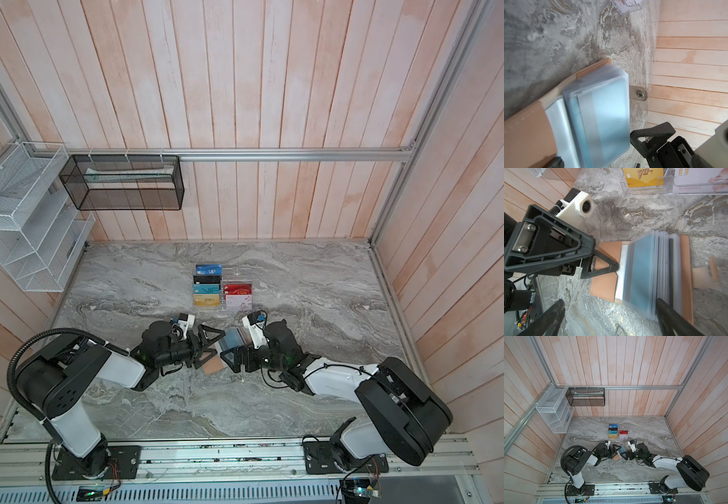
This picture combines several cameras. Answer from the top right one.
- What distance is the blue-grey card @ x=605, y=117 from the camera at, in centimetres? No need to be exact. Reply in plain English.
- The distance between the lens and the blue-grey card @ x=605, y=117 is 12 cm.
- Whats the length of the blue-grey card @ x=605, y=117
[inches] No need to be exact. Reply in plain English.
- The actual length of the blue-grey card @ x=605, y=117 is close to 4 in.
